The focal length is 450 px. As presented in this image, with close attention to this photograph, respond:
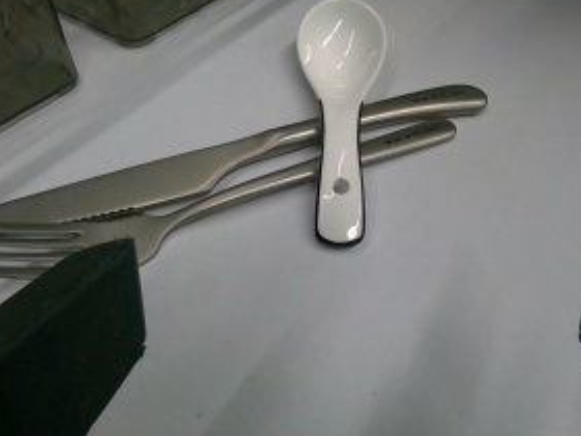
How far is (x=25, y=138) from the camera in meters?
0.188

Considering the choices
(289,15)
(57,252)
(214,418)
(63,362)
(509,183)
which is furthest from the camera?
(289,15)

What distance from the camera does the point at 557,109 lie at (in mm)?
214

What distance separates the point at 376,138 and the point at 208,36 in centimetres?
11.1

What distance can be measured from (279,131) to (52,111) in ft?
0.319

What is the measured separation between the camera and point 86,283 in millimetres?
68

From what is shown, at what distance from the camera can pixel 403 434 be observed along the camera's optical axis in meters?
0.122

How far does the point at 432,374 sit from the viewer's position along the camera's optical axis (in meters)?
0.132

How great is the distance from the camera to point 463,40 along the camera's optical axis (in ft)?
0.814

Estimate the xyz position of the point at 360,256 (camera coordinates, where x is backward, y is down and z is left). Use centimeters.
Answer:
(-15.8, 1.4, -2.5)

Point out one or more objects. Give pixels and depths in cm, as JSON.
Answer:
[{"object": "fork", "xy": [38, 248], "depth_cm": 15.3}]

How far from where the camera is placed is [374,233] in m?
0.164

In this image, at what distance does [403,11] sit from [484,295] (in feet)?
0.622

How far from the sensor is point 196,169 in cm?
17.6

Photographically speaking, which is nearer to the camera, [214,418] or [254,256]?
[214,418]

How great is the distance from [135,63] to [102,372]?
7.21 inches

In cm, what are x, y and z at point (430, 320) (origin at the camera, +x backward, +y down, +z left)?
(-14.3, 3.3, -4.6)
